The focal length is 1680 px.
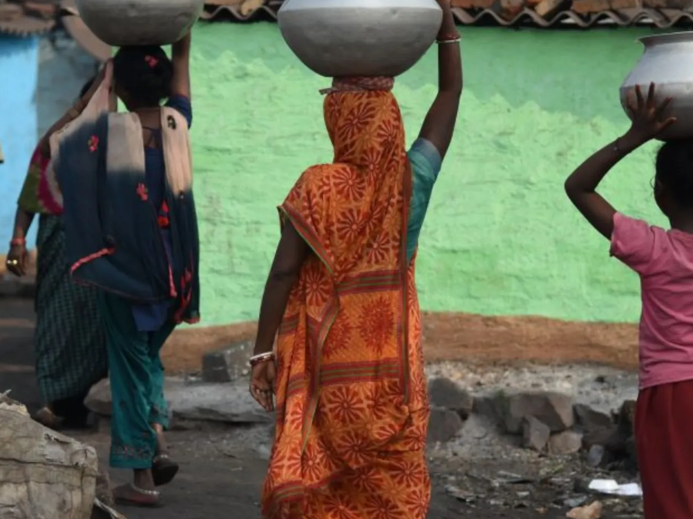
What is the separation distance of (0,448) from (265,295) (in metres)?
0.88

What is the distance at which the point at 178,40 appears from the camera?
21.3 ft

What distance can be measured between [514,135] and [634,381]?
1.64 meters

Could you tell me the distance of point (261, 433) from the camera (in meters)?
8.90

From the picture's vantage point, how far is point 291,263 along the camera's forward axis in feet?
15.6

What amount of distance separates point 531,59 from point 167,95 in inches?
151

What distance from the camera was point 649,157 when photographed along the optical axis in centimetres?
966

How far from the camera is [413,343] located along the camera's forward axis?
16.0 ft

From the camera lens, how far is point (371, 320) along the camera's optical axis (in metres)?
4.78

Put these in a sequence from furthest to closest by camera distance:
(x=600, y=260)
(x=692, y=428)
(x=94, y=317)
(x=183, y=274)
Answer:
(x=600, y=260) > (x=94, y=317) > (x=183, y=274) > (x=692, y=428)

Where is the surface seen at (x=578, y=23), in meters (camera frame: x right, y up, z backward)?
(1.34, 1.36, -9.71)

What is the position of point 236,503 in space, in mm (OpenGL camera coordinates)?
(-475, -1049, -7246)

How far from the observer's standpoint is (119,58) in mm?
6502

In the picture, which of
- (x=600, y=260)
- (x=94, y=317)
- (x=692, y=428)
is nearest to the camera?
(x=692, y=428)

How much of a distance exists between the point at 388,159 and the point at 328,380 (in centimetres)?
65

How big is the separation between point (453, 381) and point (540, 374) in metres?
0.59

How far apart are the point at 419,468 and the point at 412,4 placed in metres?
1.34

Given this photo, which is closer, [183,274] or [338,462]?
[338,462]

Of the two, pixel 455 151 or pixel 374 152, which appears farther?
pixel 455 151

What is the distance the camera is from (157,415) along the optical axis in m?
6.59

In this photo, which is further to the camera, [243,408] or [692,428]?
[243,408]

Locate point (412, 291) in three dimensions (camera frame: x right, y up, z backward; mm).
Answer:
(195, -93, -4953)

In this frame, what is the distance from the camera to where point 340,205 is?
186 inches
